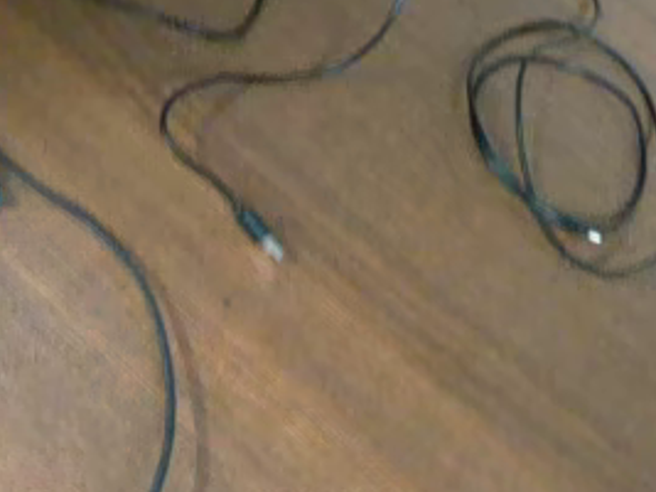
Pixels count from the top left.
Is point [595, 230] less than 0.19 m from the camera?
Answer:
No
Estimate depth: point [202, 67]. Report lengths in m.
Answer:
Around 0.431 m.
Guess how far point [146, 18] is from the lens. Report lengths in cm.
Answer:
43.5 cm from the camera.
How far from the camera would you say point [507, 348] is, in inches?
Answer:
The depth is 16.0 in.
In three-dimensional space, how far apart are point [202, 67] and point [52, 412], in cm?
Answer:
19.7 cm
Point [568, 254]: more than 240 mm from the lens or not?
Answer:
Yes
